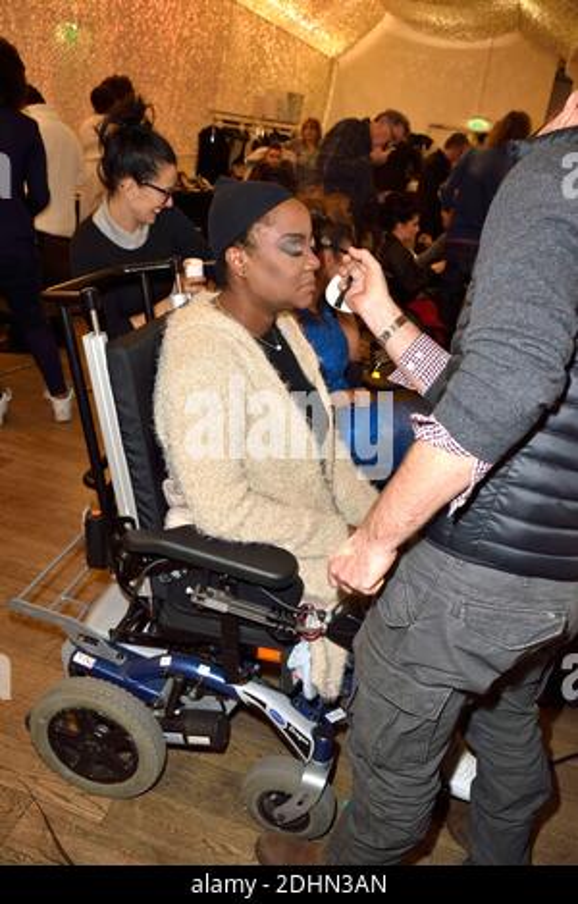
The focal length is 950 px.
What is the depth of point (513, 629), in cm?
152.2
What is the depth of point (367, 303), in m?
1.83
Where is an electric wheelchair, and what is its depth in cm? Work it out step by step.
Position in the image: (174, 613)
Edge pixels: (74, 282), (259, 822)
Size in the image = sqrt((259 - 74)^2 + (822 - 282)^2) = 571 px
Real size ≈ 118.3 cm
Distance = focal length * real size / size in the image = 950 * 118.3 / 571 = 196.8 cm
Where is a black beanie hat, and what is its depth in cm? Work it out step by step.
Position in the image: (239, 209)
Edge pixels: (209, 236), (274, 182)
Size in the image = sqrt((274 - 209)^2 + (236 - 182)^2) = 85 px
Real size ≈ 17.8 cm
Distance = focal length * real size / size in the image = 950 * 17.8 / 85 = 198.9 cm
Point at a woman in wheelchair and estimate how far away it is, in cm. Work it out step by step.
Position in the image: (259, 405)
Edge pixels: (228, 182), (328, 698)
Size in the image = sqrt((328 - 228)^2 + (698 - 182)^2) = 526 px
Real size ≈ 110.0 cm
Distance = focal length * real size / size in the image = 950 * 110.0 / 526 = 198.7 cm
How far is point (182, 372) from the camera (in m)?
1.87
